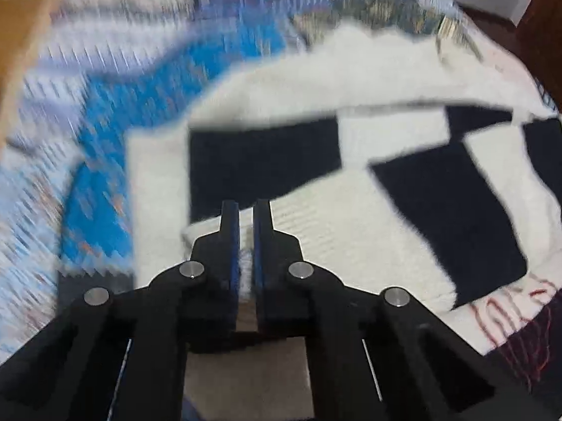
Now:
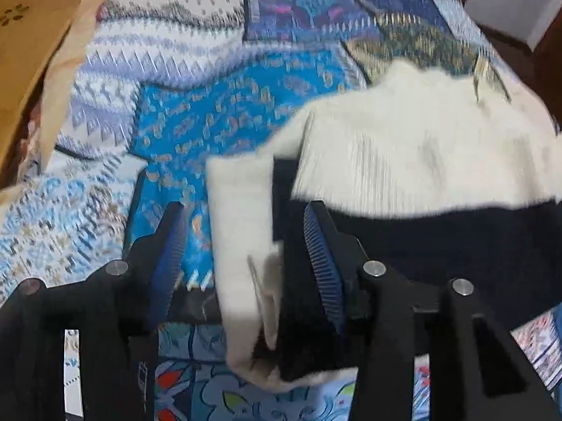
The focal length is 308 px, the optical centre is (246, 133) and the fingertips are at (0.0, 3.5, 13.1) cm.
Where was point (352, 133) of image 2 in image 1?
[282, 98]
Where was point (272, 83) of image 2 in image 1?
[210, 59]
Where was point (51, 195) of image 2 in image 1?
out of view
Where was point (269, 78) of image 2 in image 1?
[207, 55]
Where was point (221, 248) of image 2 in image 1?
[138, 226]
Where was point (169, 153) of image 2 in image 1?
[110, 140]
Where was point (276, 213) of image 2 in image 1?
[193, 186]
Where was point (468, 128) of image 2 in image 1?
[424, 85]
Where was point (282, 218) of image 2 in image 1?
[201, 192]
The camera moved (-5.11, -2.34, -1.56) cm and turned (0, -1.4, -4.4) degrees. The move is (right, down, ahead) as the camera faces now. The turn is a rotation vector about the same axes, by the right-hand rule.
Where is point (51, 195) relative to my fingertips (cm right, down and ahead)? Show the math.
In image 1: out of view, so can't triangulate
Depth by eye ≈ 22.8 cm
Right of the camera ≈ -17.2 cm
Down from the camera ≈ 5.5 cm
From the fingertips = (right, down, depth) − fingertips = (-17.2, 5.5, 22.8) − (0.0, 3.5, 13.1) = (-17.2, 2.0, 9.7) cm
Between the fingers? no
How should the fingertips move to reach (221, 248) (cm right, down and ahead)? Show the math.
In image 1: (138, 226)
Lens distortion: too large to triangulate
Depth by eye ≈ 19.2 cm
Right of the camera ≈ -1.6 cm
Down from the camera ≈ 7.6 cm
From the fingertips = (right, down, depth) − fingertips = (-1.6, 7.6, 19.2) − (0.0, 3.5, 13.1) = (-1.6, 4.1, 6.1) cm
Between the fingers? no
